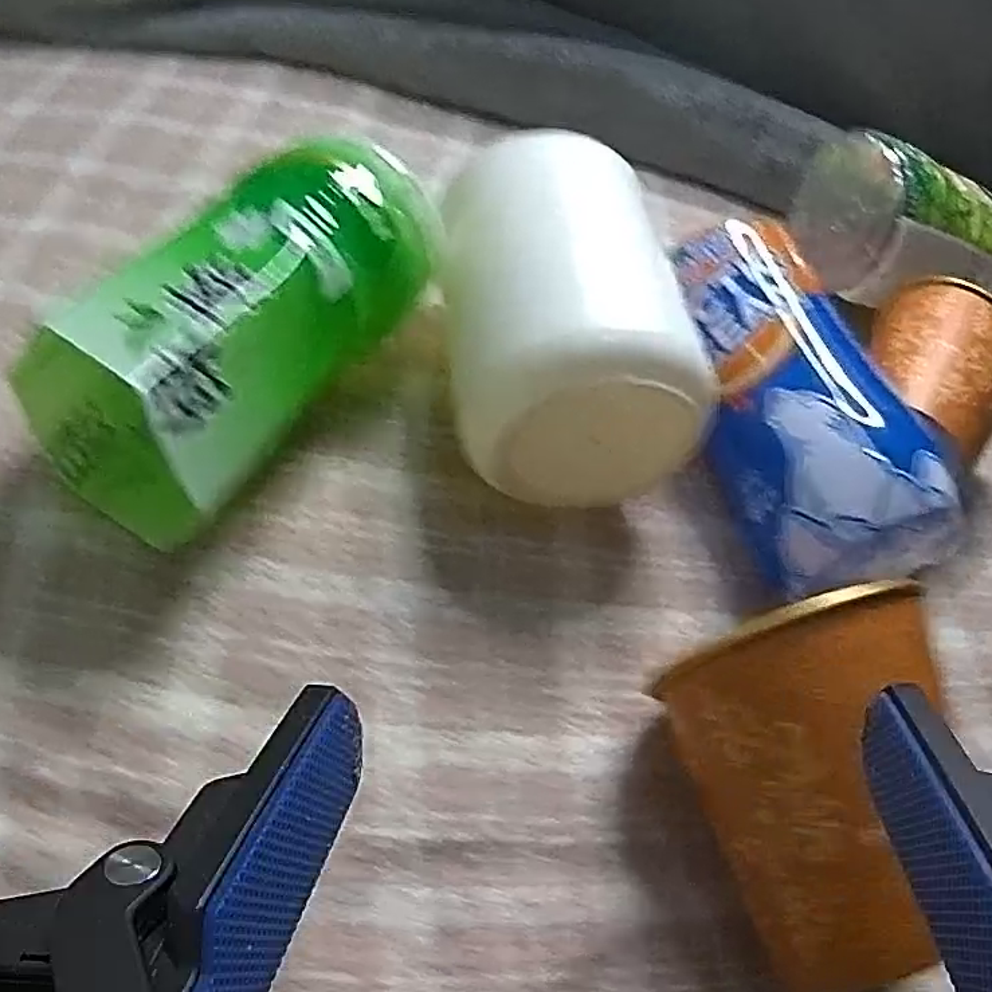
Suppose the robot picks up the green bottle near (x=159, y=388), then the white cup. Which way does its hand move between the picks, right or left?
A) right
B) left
A

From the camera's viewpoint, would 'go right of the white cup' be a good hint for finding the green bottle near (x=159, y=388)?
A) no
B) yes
A

